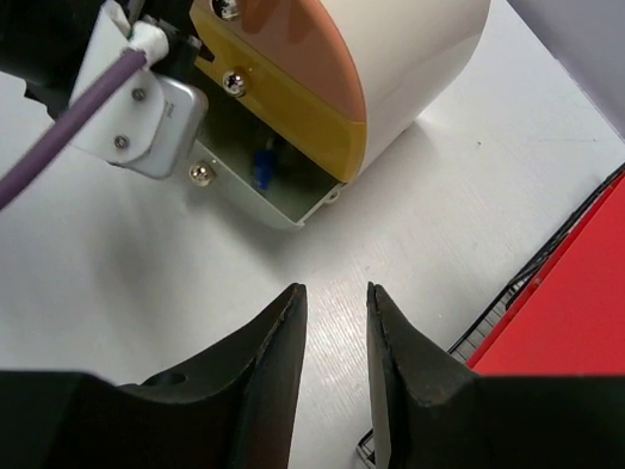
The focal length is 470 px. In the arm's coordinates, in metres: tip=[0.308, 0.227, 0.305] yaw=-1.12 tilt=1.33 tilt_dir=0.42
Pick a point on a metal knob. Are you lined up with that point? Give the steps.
Metal knob: pixel (224, 1)
Going straight down, the gripper lands at: (309, 401)
Gap right in the image ≈ -0.070 m
Gap up in the image ≈ 0.215 m
Image right, in the arm's axes = (cos(yaw), sin(yaw)) = (cos(-1.12), sin(-1.12)) = (0.436, -0.900)
Image up, in the arm's axes = (-sin(yaw), cos(yaw)) = (0.900, 0.436)
Move = gap right × image right + gap up × image up = -0.070 × (0.436, -0.900) + 0.215 × (0.900, 0.436) = (0.163, 0.157) m
Target = tip + move = (0.308, 0.227) + (0.163, 0.157) = (0.471, 0.384) m
Length of the move = √(0.163² + 0.157²) = 0.226 m
Lined up (within 0.02 m)? 0.226 ≥ 0.02, so no
